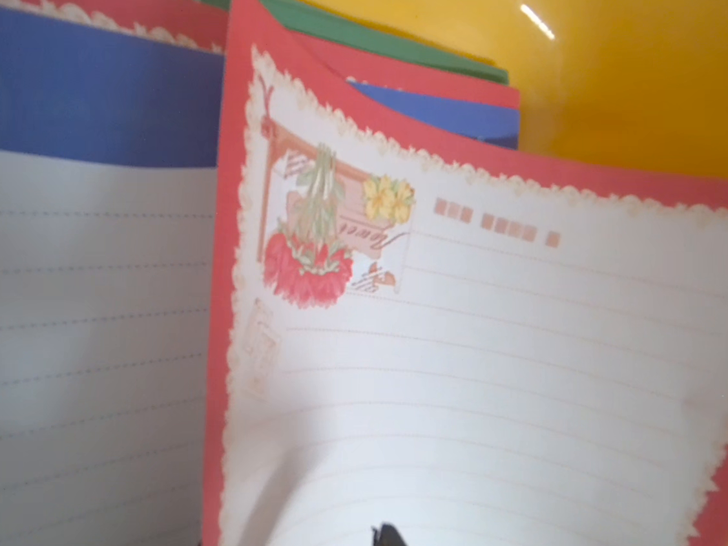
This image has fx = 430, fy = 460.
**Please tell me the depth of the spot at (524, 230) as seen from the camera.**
0.131 metres.

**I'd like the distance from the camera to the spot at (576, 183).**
0.130 metres.

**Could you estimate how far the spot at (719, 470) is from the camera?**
0.120 metres.

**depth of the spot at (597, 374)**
0.130 metres.

